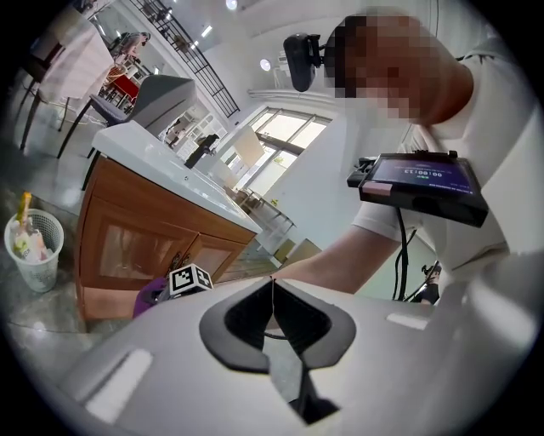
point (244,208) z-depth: 114 in.
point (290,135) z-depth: 164 in.
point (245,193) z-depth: 107 in.
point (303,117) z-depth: 168 in.
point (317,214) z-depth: 108 in.
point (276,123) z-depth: 184 in.
